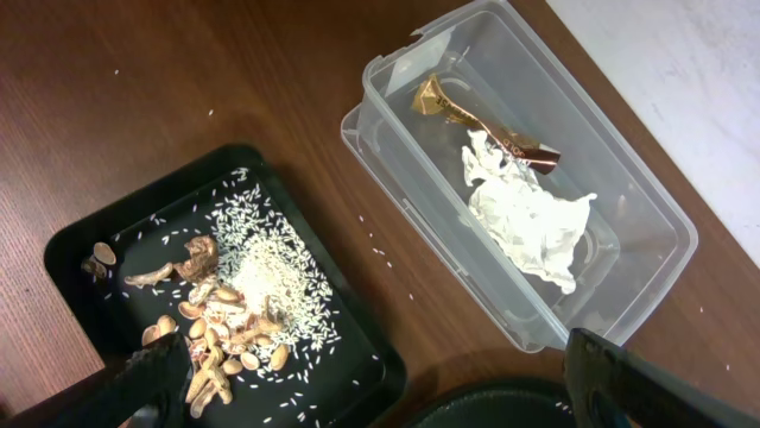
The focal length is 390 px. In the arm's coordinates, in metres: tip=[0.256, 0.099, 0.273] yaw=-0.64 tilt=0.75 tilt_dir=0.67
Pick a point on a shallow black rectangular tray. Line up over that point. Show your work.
Shallow black rectangular tray: pixel (114, 315)
Going straight down, the gripper lands at: (307, 328)
Gap right in the image ≈ -0.164 m
Gap up in the image ≈ 0.009 m
Image right, in the arm's axes = (cos(yaw), sin(yaw)) = (cos(-0.64), sin(-0.64)) = (0.802, -0.597)
Image up, in the arm's axes = (-sin(yaw), cos(yaw)) = (0.597, 0.802)
Move = gap right · image right + gap up · image up = -0.164 · (0.802, -0.597) + 0.009 · (0.597, 0.802) = (-0.126, 0.105) m
New position = tip + move = (0.256, 0.099) + (-0.126, 0.105) = (0.130, 0.204) m
Length of the move = √((-0.126)² + 0.105²) = 0.164 m
Already lined up (within 0.02 m)? 0.164 ≥ 0.02, so no
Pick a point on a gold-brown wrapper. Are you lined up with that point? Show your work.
Gold-brown wrapper: pixel (431, 102)
Going straight down, the gripper lands at: (307, 328)
Gap right in the image ≈ 0.119 m
Gap up in the image ≈ 0.239 m
Image right, in the arm's axes = (cos(yaw), sin(yaw)) = (cos(-0.64), sin(-0.64)) = (0.802, -0.597)
Image up, in the arm's axes = (-sin(yaw), cos(yaw)) = (0.597, 0.802)
Move = gap right · image right + gap up · image up = 0.119 · (0.802, -0.597) + 0.239 · (0.597, 0.802) = (0.238, 0.121) m
New position = tip + move = (0.256, 0.099) + (0.238, 0.121) = (0.494, 0.220) m
Length of the move = √(0.238² + 0.121²) = 0.267 m
Lined up (within 0.02 m)? 0.267 ≥ 0.02, so no
